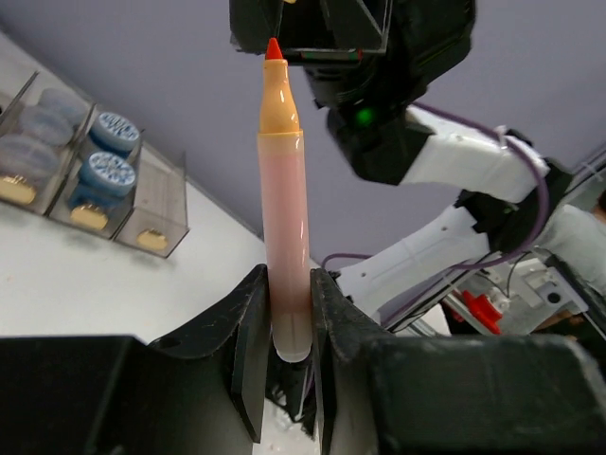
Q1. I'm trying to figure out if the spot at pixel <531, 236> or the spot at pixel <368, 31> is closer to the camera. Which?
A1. spot at pixel <368, 31>

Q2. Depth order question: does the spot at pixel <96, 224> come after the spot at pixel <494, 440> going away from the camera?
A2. yes

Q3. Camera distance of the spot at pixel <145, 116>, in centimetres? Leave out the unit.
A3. 74.1

